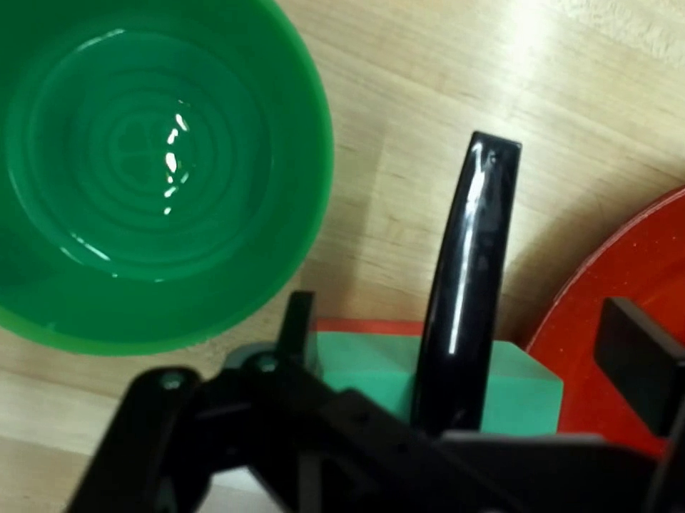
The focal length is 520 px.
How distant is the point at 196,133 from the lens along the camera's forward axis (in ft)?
0.63

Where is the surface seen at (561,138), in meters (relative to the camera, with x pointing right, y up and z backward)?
(0.096, 0.051, -0.224)

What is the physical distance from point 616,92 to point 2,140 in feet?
0.78

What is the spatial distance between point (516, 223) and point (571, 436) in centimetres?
14.7

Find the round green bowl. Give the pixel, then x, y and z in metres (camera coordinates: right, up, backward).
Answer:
(120, 179), at (-0.079, 0.028, -0.192)

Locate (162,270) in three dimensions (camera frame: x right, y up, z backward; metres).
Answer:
(-0.065, -0.005, -0.192)

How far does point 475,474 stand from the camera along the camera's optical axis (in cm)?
7.4

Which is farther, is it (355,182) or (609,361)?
(355,182)

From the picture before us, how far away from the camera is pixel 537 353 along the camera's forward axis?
0.21m

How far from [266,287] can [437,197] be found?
0.312 feet

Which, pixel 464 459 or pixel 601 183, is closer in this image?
pixel 464 459

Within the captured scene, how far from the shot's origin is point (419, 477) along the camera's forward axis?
7.4cm

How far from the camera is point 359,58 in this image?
20.7 cm

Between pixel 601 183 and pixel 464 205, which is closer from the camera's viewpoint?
pixel 464 205

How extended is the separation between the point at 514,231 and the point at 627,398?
0.10 m

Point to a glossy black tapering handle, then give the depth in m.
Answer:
(467, 270), 0.148 m

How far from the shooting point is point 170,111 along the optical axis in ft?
0.62

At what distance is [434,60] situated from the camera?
0.693 ft

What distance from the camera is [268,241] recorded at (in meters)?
0.18
